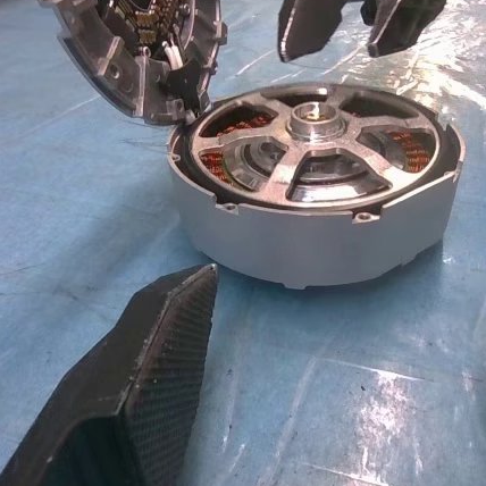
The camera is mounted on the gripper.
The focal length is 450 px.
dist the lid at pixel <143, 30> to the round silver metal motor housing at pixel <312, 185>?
7.1 cm

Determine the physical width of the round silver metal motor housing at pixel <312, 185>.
8.1 cm

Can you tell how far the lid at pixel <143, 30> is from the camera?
13.5 cm

